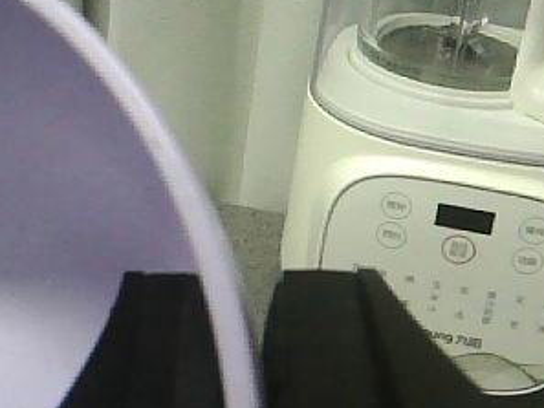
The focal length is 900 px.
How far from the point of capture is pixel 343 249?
20.74 inches

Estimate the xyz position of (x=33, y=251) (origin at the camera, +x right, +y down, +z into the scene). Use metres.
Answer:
(-0.040, 0.008, 0.157)

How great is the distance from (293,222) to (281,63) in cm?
15.8

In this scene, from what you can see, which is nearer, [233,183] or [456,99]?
[456,99]

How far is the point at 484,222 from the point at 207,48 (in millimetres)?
287

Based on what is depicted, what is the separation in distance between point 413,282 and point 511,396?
0.371 feet

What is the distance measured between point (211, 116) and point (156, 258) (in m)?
0.589

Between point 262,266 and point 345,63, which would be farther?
point 262,266

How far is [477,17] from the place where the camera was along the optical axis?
0.543 meters

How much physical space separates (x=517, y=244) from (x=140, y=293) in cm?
42.3

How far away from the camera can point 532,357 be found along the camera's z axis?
0.535 m

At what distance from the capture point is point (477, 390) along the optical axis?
0.290ft

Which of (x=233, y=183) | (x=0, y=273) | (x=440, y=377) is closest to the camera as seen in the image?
(x=440, y=377)

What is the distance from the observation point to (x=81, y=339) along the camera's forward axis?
0.518ft

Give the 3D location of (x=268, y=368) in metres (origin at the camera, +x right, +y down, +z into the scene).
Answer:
(0.000, 0.016, 0.094)

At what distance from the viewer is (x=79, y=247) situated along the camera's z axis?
6.04 inches

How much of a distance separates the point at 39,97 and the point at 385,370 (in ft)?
0.239

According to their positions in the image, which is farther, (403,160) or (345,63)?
(345,63)

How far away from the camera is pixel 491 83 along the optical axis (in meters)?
0.533

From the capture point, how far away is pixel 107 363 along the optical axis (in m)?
0.093

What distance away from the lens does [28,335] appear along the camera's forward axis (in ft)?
0.525

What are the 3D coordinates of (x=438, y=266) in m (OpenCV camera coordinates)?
(0.092, 0.034, 0.517)

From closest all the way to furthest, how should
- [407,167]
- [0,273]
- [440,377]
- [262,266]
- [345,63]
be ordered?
[440,377], [0,273], [407,167], [345,63], [262,266]
